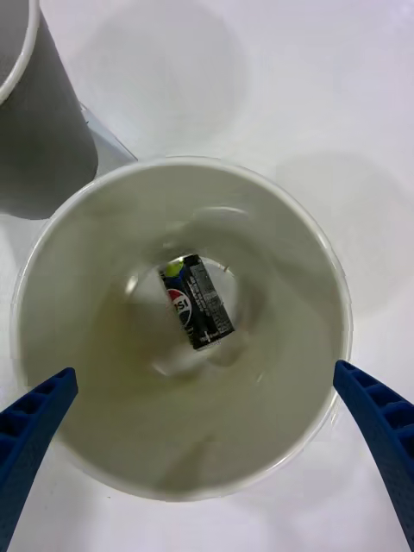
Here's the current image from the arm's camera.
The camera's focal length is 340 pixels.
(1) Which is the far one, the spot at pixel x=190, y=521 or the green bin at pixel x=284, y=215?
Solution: spot at pixel x=190, y=521
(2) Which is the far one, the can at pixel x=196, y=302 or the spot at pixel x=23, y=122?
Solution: can at pixel x=196, y=302
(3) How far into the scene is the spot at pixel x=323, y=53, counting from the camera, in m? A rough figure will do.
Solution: 0.48
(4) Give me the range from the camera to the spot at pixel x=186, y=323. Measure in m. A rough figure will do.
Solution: 0.38
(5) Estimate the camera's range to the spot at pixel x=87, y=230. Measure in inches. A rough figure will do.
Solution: 10
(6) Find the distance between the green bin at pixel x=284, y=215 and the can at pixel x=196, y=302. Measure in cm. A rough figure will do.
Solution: 17
